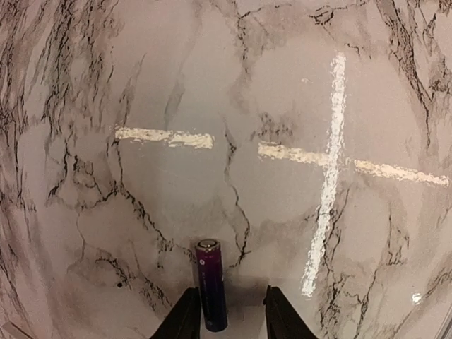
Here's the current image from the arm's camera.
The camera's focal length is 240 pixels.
Using the camera on my hand, how far up or down is the dark blue battery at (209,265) from where I point?
Answer:
up 1.7 cm
For alignment with the dark blue battery, what lateral step should the arm take?
Answer:
left 0.9 cm
What's the camera's distance to the dark blue battery?
(A) 2.4 cm
(B) 8.9 cm
(C) 4.6 cm
Answer:
(B)
